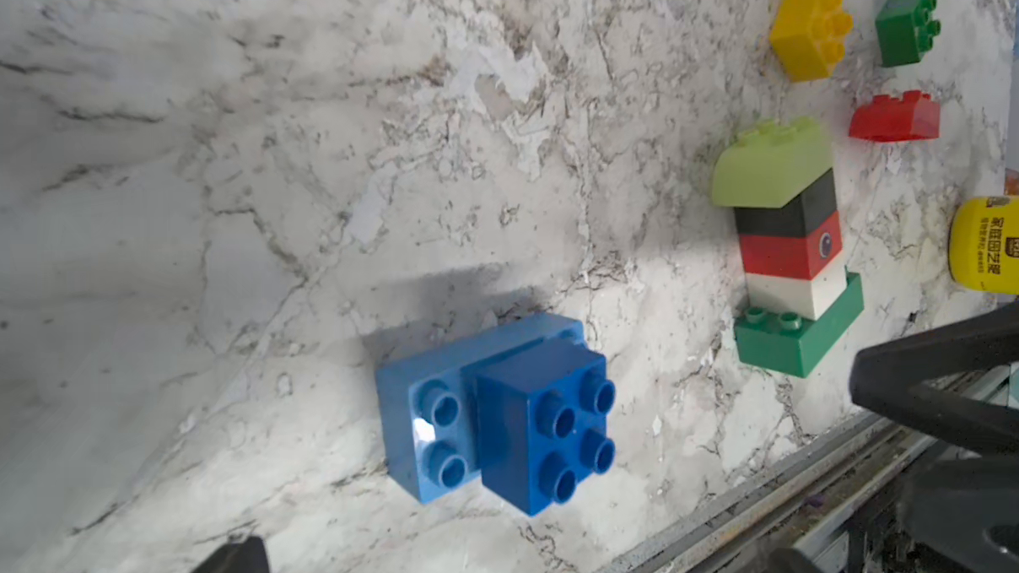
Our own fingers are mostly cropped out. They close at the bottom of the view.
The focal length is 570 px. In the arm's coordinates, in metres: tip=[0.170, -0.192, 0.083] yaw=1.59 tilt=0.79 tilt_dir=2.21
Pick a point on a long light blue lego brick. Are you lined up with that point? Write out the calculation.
Long light blue lego brick: pixel (425, 386)
Spot straight below the gripper: (328, 437)
Error right in the image: about 0.017 m
Error up in the image: about 0.015 m
Image right, in the arm's axes = (cos(yaw), sin(yaw)) = (cos(1.59), sin(1.59)) = (-0.019, 1.000)
Image up, in the arm's axes = (-sin(yaw), cos(yaw)) = (-1.000, -0.019)
Move = error right * image right + error up * image up = 0.017 * (-0.019, 1.000) + 0.015 * (-1.000, -0.019) = (-0.015, 0.017) m
New position = tip + move = (0.170, -0.192) + (-0.015, 0.017) = (0.155, -0.175) m
Length of the move = sqrt((-0.015)^2 + 0.017^2) = 0.023 m
Lined up (within 0.02 m)? 0.023 >= 0.02, so no
